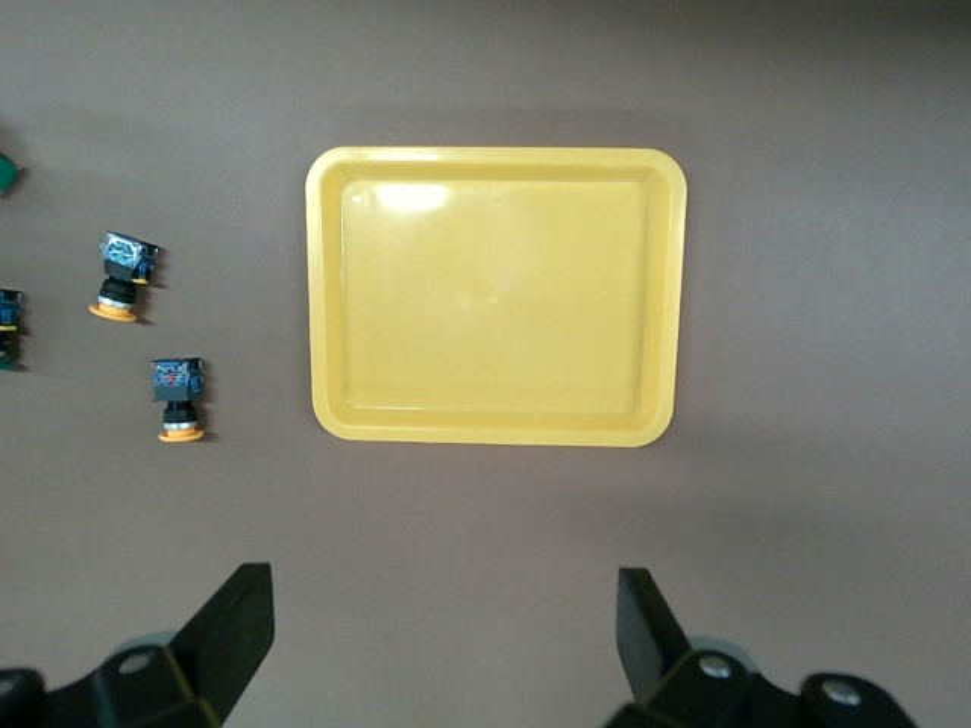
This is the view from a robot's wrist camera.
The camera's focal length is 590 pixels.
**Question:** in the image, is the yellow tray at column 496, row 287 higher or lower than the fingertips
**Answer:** Higher

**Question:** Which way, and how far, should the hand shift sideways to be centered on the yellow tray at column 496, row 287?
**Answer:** 2.2 centimetres right

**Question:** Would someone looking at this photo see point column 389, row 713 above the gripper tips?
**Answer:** No

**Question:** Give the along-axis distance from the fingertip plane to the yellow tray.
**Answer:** About 40.0 centimetres

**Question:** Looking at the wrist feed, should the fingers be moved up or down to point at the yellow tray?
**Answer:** Up

